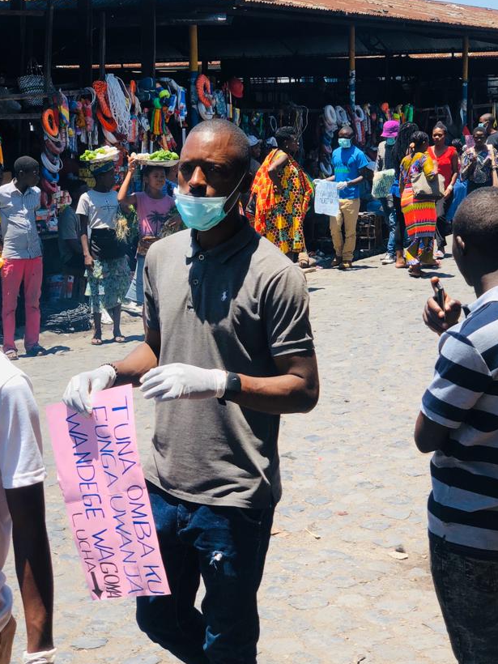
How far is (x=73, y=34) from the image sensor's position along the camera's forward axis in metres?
16.5

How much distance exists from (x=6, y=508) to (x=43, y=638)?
31 cm

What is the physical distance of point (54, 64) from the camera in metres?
16.3

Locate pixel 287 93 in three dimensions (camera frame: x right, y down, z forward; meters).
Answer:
(0.66, -4.14, 18.12)

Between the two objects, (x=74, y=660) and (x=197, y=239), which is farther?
(x=74, y=660)

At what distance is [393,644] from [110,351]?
6.10 m

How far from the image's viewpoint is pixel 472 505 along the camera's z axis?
2.90m

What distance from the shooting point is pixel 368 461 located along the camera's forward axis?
6.52 meters

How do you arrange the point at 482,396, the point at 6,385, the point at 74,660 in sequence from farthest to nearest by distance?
the point at 74,660 > the point at 482,396 > the point at 6,385

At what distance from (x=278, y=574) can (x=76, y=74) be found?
41.9 feet

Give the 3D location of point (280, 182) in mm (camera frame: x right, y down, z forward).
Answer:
(372, -1758, 12291)

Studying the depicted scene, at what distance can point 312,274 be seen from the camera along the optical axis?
564 inches

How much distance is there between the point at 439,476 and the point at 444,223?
527 inches

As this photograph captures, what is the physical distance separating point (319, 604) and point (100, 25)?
33.8 feet

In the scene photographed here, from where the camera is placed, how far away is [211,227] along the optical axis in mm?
3132

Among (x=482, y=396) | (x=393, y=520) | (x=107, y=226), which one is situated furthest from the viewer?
(x=107, y=226)

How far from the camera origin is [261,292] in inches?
118

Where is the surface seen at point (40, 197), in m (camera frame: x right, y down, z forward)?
(-2.07, -1.34, 10.34)

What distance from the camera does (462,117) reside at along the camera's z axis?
20.6m

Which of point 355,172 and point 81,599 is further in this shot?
point 355,172

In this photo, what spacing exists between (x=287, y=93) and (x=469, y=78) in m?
9.63

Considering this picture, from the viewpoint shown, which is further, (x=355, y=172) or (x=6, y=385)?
(x=355, y=172)

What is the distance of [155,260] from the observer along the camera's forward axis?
3.28 m
